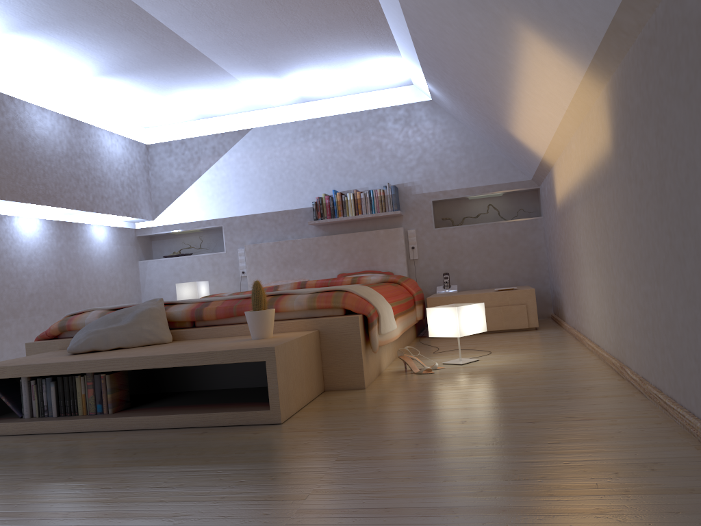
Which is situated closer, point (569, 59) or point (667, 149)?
point (667, 149)

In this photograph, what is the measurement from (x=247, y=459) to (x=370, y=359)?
4.23 ft

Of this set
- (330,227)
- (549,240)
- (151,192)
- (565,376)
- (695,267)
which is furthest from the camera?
(151,192)

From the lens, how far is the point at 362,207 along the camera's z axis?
19.2 feet

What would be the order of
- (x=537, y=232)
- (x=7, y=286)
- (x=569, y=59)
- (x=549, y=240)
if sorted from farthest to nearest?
(x=537, y=232)
(x=549, y=240)
(x=7, y=286)
(x=569, y=59)

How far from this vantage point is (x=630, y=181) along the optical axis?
2257 millimetres

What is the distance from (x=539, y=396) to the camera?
95.8 inches

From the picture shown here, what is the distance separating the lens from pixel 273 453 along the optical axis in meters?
1.98

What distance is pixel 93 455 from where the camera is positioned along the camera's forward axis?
2185 millimetres

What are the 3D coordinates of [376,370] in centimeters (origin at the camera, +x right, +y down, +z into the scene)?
(14, 58, 329)

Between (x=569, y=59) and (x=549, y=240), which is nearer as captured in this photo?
(x=569, y=59)

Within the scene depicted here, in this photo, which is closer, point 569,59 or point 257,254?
point 569,59

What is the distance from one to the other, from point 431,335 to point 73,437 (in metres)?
1.92

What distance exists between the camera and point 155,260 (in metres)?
6.57

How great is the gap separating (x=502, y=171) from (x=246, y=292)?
2.65 m

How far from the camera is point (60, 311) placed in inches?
210

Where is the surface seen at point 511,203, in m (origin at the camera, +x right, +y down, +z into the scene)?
(1.60, -0.59, 6.04)

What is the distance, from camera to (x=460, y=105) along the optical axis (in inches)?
201

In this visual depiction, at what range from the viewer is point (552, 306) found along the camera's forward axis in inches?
223

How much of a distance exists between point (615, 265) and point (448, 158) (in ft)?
11.0

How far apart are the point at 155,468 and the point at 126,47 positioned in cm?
350

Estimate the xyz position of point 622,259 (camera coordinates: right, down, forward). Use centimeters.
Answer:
(113, -2, 252)

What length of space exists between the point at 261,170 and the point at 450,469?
504 cm
